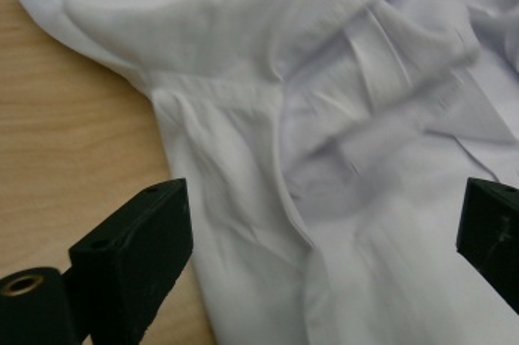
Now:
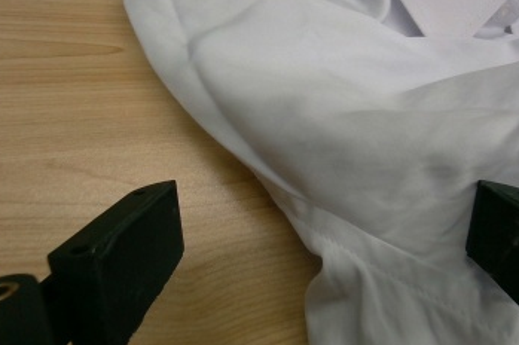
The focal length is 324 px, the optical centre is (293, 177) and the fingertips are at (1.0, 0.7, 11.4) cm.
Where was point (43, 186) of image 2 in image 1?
out of view
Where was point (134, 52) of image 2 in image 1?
[29, 28]
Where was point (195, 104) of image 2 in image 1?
[68, 37]
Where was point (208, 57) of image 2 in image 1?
[76, 3]
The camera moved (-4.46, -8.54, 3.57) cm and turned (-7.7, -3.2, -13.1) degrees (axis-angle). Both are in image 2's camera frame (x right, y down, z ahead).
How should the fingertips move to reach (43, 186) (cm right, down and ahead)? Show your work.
Same point in image 1: out of view, so can't triangulate
Depth ≈ 12.1 cm
Right of the camera = (x − centre x) × depth ÷ focal length = (43 − 293) × 12.1 ÷ 324 = -9.3 cm
Down from the camera = (y − centre y) × depth ÷ focal length = (186 − 177) × 12.1 ÷ 324 = 0.3 cm
From the fingertips = (right, down, depth) − fingertips = (-9.3, 0.3, 12.1) − (1.0, 0.7, 11.4) = (-10.3, -0.4, 0.7) cm
Between the fingers? no
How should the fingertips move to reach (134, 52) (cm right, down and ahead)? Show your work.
Same point in image 1: (29, 28)
Lens distortion: small
With the camera's turn undone = (29, 28) rotated by (7.7, 3.2, 13.1) degrees = (83, -79)
Parallax in y = -79 − 52 = -131 px
Pixels from centre = -79 − 177 = -256 px
Depth = (focal length × move down − pixels from centre × move ahead) ÷ parallax = (324 × (-8.54) − (-256) × 3.57) ÷ (-131) = (-2766.96 − (-913.92)) ÷ (-131) = -1853.04 ÷ (-131) = 14.1 cm
Right of the camera = (x − centre x) × depth ÷ focal length = (134 − 293) × 14.1 ÷ 324 = -6.9 cm
Down from the camera = (y − centre y) × depth ÷ focal length = (52 − 177) × 14.1 ÷ 324 = -5.4 cm
From the fingertips = (right, down, depth) − fingertips = (-6.9, -5.4, 14.1) − (1.0, 0.7, 11.4) = (-7.9, -6.1, 2.7) cm
Between the fingers? no
